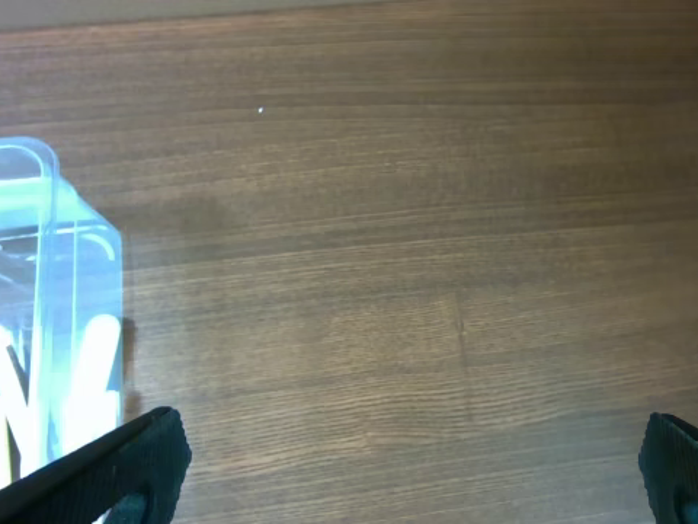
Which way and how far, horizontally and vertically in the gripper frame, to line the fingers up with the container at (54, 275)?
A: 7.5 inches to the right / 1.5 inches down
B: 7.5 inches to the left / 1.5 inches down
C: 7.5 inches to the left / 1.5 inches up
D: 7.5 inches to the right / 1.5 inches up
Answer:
B: 7.5 inches to the left / 1.5 inches down
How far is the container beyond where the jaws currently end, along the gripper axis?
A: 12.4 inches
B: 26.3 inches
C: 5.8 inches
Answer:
C: 5.8 inches
